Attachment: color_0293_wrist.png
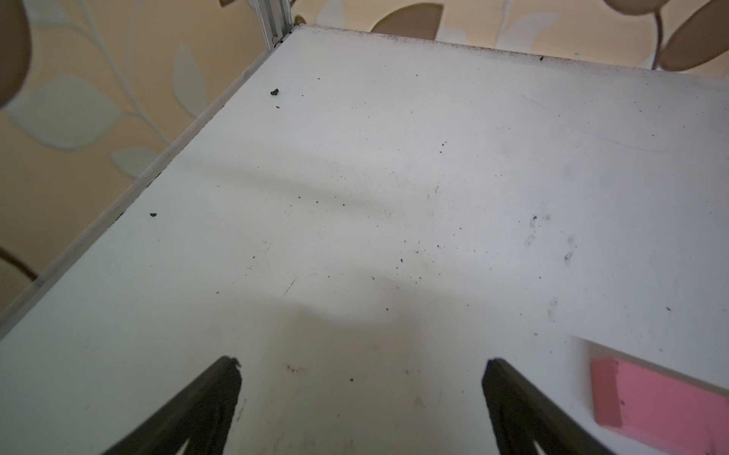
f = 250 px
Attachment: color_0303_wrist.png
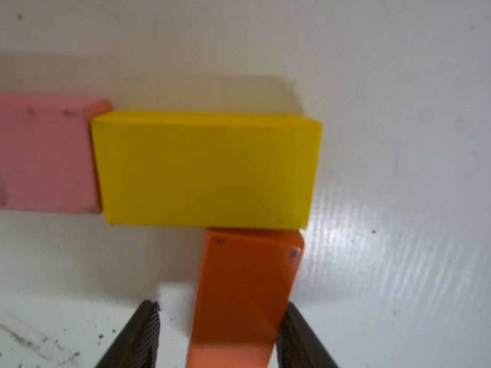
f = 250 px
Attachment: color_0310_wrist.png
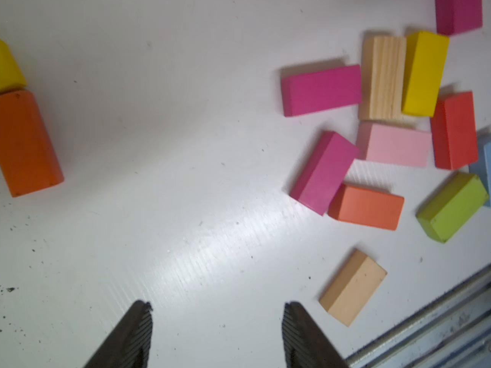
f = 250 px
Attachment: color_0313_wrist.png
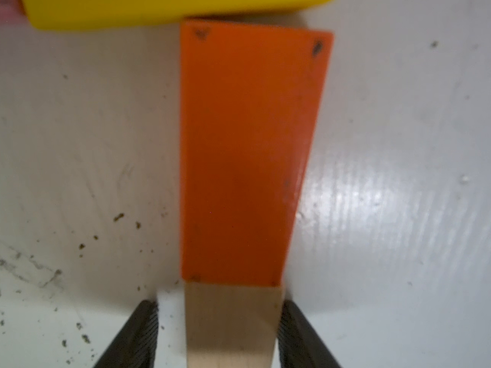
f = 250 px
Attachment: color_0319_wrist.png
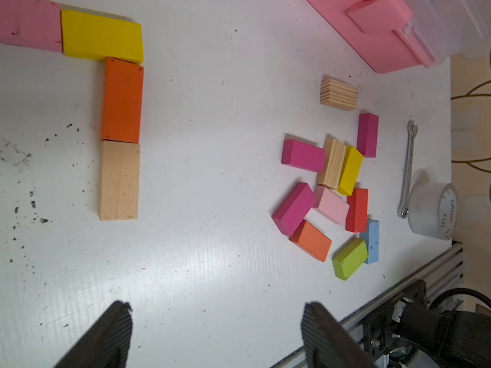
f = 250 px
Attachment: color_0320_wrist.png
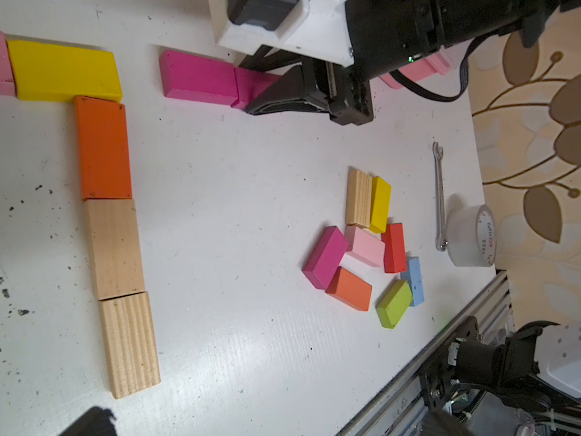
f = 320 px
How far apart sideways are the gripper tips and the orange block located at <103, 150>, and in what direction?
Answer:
About 10.7 centimeters left.
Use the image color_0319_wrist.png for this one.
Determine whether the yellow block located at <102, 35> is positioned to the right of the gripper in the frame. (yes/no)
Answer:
no
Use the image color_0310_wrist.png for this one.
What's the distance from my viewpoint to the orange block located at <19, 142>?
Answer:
I'd say 16.2 centimeters.
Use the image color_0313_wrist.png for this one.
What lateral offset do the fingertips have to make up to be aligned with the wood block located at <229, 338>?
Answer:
Estimate: 0.3 centimeters right.
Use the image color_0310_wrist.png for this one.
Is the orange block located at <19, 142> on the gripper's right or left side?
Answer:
Left.
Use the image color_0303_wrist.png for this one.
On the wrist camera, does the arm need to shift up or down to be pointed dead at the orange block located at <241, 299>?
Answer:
Shift up.
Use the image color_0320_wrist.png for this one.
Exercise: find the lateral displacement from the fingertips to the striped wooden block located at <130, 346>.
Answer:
Should be 9.1 centimeters left.
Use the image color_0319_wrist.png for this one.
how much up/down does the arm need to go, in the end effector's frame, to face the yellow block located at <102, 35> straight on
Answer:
You need 8.6 centimeters up.
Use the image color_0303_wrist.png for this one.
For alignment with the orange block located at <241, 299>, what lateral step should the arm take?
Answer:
Should be 0.7 centimeters right.
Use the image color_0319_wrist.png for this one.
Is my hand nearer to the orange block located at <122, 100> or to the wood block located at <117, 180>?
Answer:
Should be the wood block.
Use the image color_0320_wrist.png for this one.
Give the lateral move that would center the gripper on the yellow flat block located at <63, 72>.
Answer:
Maybe 12.6 centimeters left.
